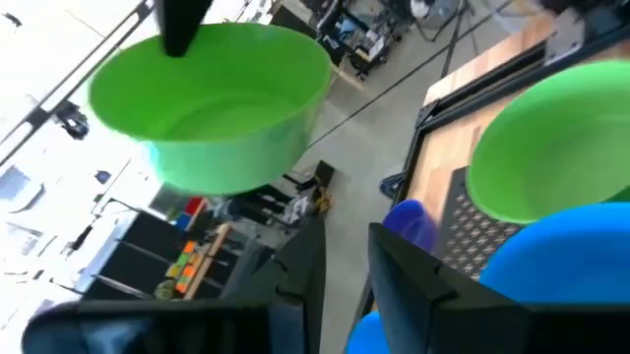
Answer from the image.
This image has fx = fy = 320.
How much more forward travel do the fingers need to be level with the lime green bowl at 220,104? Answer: About 11.8 centimetres
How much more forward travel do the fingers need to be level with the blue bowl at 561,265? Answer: About 5.1 centimetres
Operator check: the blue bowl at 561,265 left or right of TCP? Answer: Right
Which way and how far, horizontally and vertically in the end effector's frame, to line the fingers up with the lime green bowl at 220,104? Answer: 7.5 centimetres to the left, 3.0 centimetres up
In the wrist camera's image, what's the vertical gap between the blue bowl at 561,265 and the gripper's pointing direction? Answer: 4.8 centimetres down
